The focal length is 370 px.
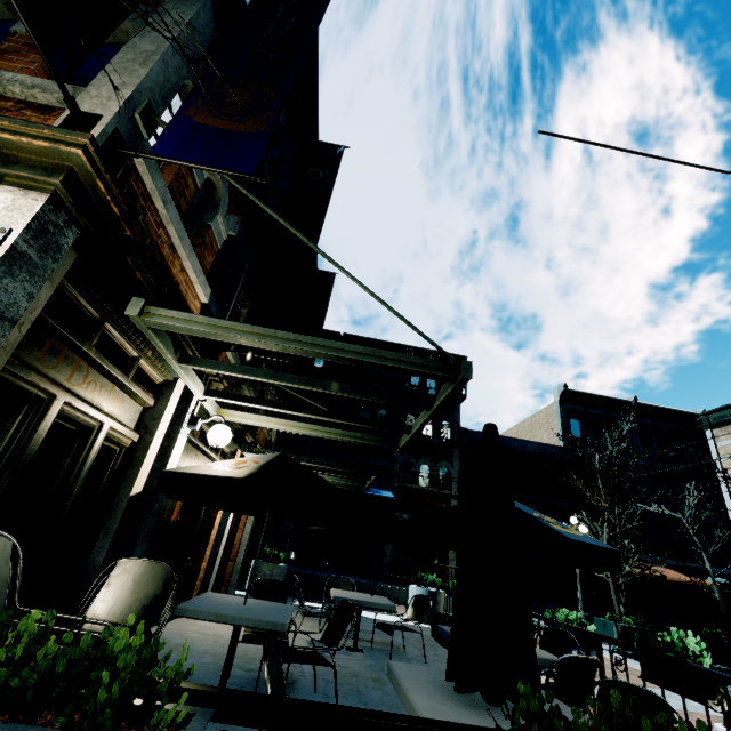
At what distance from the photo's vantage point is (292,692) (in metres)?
4.22

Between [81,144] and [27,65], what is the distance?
170cm

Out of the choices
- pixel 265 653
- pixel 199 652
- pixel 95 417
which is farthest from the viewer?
pixel 199 652

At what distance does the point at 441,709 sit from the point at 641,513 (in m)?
27.1

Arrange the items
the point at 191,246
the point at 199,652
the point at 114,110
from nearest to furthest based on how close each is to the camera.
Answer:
the point at 114,110, the point at 191,246, the point at 199,652

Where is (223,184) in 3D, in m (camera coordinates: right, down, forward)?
(-1.86, -2.37, 4.79)

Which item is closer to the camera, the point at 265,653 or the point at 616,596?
the point at 265,653

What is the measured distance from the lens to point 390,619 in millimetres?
10133

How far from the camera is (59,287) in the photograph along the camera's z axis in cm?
279

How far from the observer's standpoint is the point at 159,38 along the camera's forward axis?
3031mm

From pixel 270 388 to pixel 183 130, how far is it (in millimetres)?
7889

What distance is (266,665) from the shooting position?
2.06 m

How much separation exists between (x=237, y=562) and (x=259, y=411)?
179 inches

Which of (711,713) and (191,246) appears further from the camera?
(711,713)

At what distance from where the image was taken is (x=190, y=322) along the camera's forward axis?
10.5 feet

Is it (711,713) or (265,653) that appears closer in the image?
(265,653)

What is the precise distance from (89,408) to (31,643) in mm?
2524

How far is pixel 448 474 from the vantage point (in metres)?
18.8

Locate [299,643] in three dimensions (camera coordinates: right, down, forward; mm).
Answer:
(-1129, 4783, 6285)

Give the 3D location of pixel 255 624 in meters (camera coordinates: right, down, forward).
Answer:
(-1.10, 2.59, 3.66)

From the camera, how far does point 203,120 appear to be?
9.44 ft

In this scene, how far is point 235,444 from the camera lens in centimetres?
786

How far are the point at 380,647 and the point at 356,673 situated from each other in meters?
2.00
